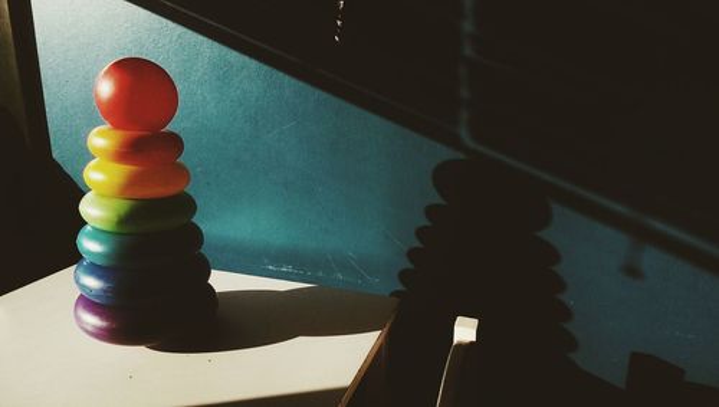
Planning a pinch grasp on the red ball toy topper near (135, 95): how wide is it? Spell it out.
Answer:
seven centimetres
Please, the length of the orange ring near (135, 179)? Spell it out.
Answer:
eight centimetres
